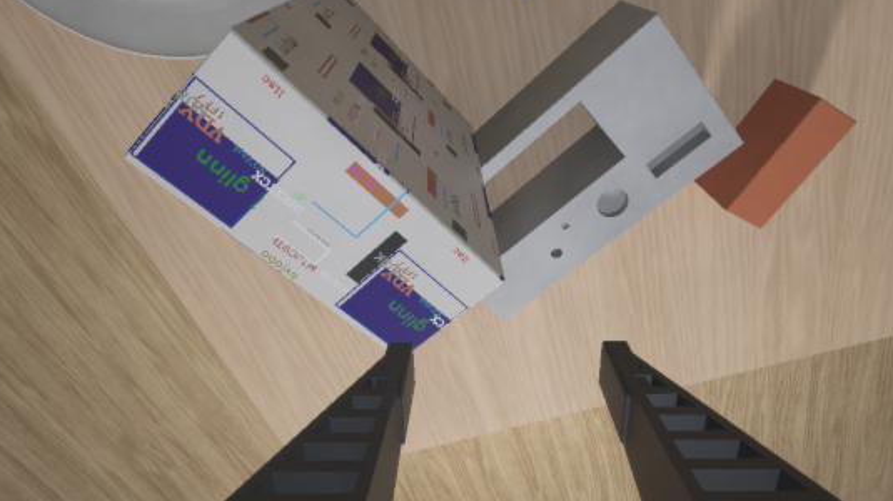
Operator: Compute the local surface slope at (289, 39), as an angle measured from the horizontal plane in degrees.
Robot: 90
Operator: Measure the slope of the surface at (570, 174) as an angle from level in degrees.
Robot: 90
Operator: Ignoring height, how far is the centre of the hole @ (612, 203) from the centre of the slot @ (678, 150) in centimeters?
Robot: 4.8
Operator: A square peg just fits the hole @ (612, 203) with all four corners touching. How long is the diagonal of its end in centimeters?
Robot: 2.0
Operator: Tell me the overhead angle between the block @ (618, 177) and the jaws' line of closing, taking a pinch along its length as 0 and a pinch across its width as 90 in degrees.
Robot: 42
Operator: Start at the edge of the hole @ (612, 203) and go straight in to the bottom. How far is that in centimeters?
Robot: 0.6
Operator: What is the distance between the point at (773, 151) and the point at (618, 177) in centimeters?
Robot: 10.4
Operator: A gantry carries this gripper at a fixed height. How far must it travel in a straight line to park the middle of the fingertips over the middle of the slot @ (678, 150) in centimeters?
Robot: 12.2
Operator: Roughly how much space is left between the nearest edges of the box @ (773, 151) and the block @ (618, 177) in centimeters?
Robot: 3.2
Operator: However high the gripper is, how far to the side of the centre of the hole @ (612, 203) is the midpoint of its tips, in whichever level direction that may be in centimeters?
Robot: 8.8
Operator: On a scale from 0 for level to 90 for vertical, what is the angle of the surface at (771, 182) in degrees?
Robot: 0
